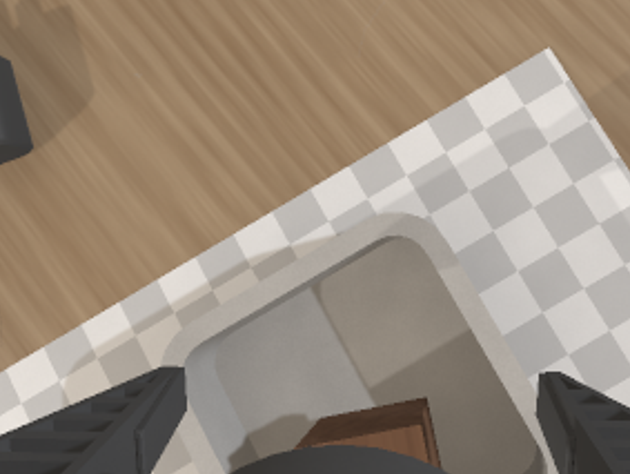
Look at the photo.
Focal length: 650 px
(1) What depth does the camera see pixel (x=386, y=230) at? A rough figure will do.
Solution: approx. 20cm
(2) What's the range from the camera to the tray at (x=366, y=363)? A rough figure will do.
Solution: approx. 22cm
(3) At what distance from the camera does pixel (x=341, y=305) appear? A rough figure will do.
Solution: approx. 22cm
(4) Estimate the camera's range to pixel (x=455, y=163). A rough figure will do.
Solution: approx. 22cm
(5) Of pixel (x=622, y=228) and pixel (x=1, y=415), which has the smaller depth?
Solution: pixel (x=622, y=228)
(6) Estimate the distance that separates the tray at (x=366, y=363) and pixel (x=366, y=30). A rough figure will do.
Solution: approx. 12cm
